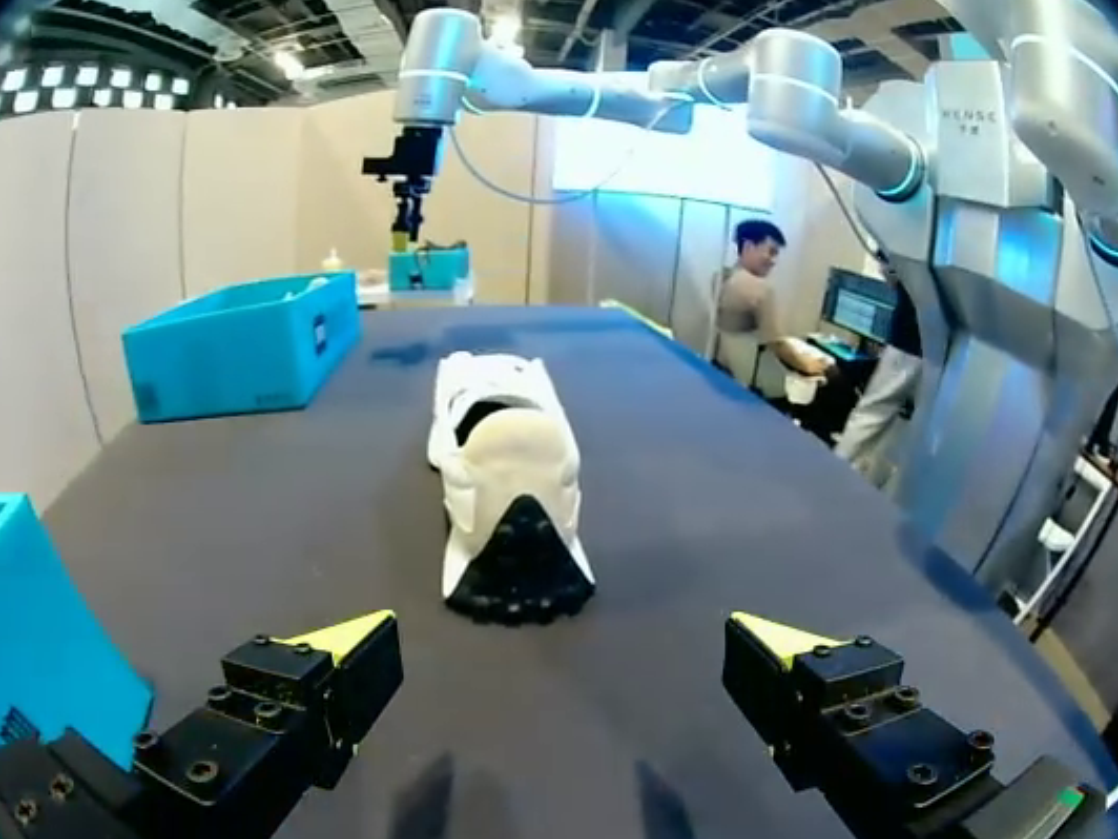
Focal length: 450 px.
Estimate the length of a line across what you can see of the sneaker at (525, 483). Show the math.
Actual size ≈ 7.6 cm
Opposite edges: (441, 493), (579, 478)
Size in the image = √((579 − 441)² + (493 − 478)²) = 139 px
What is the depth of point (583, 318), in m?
1.024
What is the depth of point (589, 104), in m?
0.613
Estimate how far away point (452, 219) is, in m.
2.194
